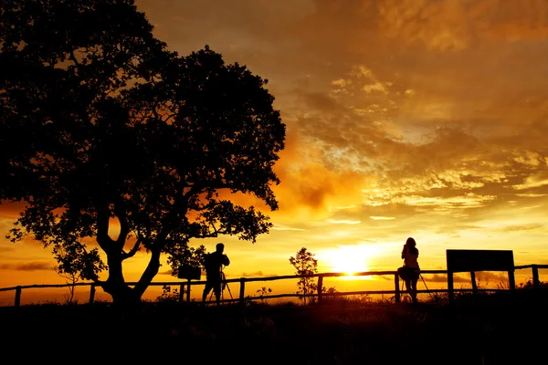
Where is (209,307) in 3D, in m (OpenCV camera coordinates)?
(-2.48, 4.80, 17.91)

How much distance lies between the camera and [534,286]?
1902 centimetres

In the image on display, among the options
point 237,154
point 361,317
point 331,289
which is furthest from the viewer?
point 331,289

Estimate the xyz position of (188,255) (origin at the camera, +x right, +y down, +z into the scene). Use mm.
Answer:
(-3960, 3409, 21578)

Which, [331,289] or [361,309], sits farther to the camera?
[331,289]

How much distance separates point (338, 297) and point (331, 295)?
591mm

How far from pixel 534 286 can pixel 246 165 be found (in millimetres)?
13311

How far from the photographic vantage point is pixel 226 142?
70.2 feet

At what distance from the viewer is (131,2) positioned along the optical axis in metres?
21.5

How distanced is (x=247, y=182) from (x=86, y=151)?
7.30 metres

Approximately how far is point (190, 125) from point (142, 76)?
330 centimetres

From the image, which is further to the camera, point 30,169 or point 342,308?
point 30,169

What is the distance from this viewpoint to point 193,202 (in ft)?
72.3

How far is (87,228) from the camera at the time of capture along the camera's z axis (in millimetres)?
21047

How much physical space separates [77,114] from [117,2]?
5.49 metres

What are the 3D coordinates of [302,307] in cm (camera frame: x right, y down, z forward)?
(107, 466, 1728)

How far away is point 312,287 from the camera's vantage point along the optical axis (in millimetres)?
35062

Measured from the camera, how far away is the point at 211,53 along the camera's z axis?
21484mm

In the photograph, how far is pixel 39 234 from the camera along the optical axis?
2106 cm

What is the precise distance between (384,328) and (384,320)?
2.04ft

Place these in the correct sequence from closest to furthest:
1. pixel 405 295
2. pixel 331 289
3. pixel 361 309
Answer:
pixel 361 309 → pixel 405 295 → pixel 331 289

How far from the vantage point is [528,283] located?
70.4 ft

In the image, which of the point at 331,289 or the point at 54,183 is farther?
the point at 331,289
